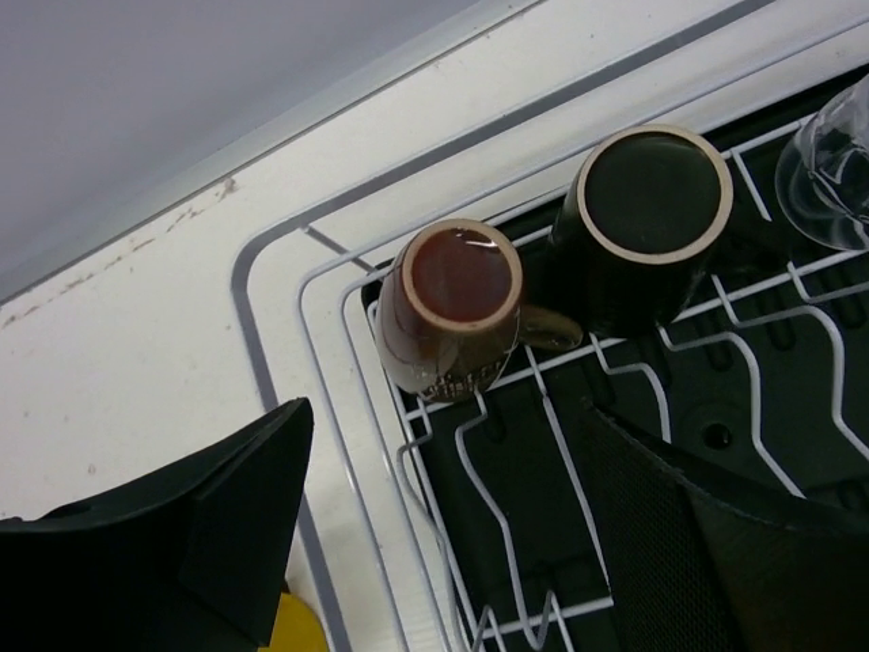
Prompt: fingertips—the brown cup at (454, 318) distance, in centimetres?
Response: 3.9

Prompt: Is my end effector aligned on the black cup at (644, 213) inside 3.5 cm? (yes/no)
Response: No

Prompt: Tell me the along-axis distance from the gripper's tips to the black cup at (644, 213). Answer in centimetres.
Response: 6.0

